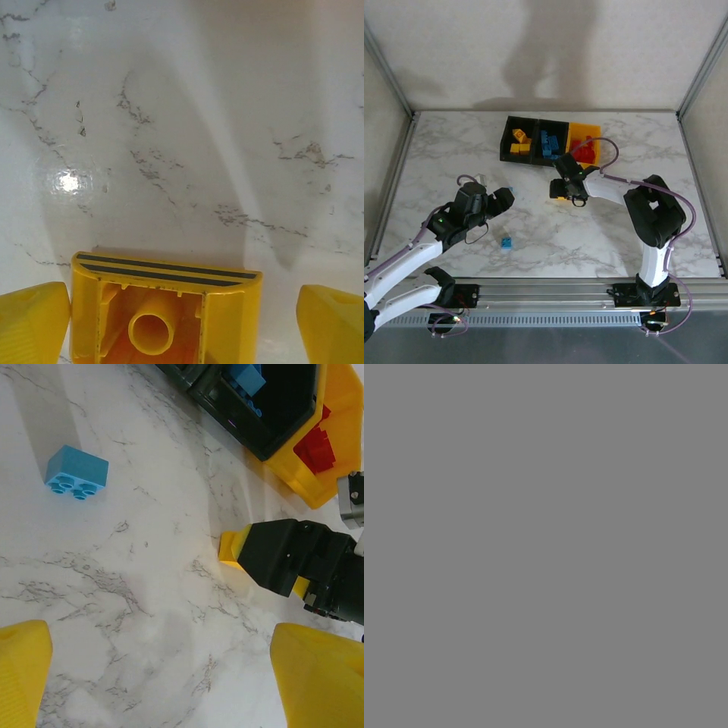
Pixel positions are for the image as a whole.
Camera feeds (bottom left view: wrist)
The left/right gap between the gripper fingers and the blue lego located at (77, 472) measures 0.05 m left.
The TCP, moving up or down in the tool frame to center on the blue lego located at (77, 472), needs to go 0.02 m up.
